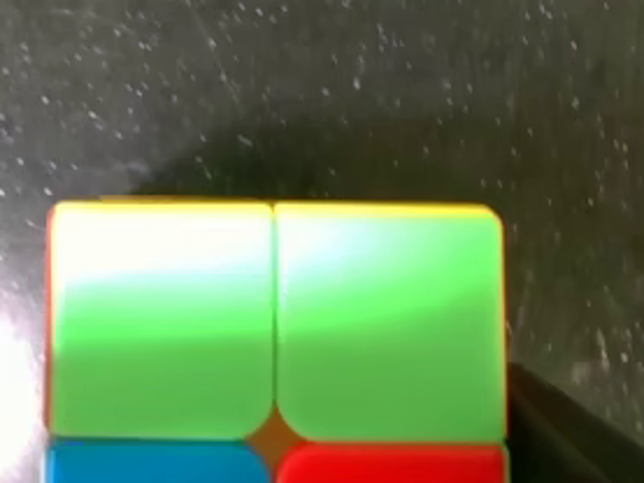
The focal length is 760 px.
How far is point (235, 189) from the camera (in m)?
0.13
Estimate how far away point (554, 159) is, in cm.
13.1
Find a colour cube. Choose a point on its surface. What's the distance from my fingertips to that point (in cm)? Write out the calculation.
Where the fingertips would meet: at (212, 371), depth ≈ 9.9 cm
Colour cube: at (277, 400), depth ≈ 8.0 cm
Ahead = object depth - fingertip depth = 8.0 - 9.9 = -1.9 cm
Right of the fingertips ≈ 0.7 cm
Down from the fingertips ≈ -0.3 cm
Straight-line distance = √(ahead² + right² + down²) = √((-1.9)² + 0.7² + (-0.3)²) = 2.0 cm
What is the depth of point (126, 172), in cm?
13.4
